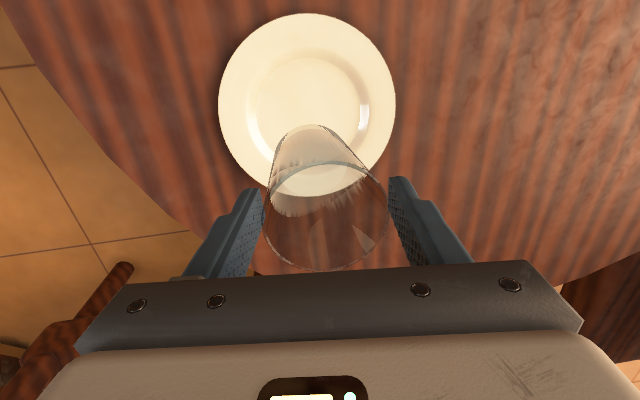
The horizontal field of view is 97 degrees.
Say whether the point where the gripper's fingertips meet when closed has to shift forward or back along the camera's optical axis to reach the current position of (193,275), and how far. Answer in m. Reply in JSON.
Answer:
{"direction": "back", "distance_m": 0.069}

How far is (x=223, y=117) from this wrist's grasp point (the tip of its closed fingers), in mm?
302

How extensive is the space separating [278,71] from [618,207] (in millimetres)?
736

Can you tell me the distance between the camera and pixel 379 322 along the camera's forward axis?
6.2 centimetres

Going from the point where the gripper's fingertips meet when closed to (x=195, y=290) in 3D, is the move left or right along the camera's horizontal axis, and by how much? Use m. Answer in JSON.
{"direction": "left", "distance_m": 0.036}

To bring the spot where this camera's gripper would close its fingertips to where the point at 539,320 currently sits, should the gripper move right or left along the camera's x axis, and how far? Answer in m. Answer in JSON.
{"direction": "right", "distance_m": 0.042}

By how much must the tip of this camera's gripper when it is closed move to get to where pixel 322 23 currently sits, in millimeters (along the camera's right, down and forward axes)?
(1, -226, 203)

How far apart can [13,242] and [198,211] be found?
3.468 feet

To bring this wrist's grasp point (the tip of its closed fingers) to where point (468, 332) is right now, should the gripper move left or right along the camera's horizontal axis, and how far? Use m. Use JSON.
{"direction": "right", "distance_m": 0.028}

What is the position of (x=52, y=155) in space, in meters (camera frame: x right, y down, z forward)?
(-0.853, -0.142, 0.908)

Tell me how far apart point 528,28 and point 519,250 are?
433 millimetres

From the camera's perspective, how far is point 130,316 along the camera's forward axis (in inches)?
2.75

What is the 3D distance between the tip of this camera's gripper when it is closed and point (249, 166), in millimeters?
305

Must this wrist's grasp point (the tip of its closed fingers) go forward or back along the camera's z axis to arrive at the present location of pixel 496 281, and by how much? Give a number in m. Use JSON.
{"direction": "back", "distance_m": 0.095}

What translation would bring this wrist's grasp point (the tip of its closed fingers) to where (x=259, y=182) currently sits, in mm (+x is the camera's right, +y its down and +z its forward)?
(-100, -27, 292)

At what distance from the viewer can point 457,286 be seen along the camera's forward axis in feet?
0.224

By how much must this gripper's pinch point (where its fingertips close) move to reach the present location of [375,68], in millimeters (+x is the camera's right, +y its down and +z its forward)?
(75, -183, 236)

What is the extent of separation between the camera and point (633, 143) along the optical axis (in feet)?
1.728

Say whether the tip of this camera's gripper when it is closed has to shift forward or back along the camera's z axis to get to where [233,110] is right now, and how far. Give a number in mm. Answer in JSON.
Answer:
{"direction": "forward", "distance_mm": 240}

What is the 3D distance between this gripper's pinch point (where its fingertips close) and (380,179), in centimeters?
35.3
